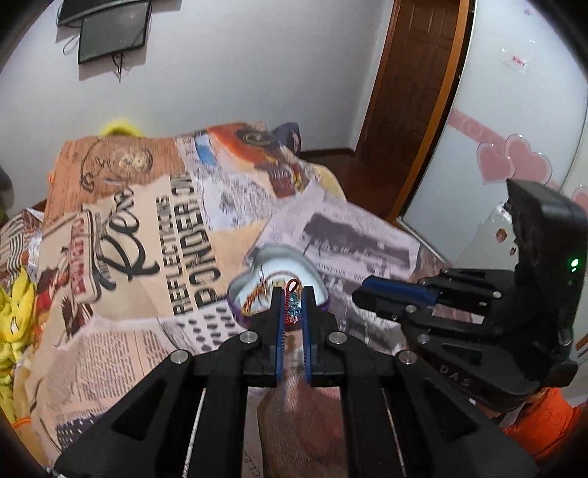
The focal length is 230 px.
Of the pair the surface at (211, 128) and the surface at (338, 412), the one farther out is the surface at (211, 128).
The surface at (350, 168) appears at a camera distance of 79 inches.
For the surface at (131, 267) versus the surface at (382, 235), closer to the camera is the surface at (131, 267).
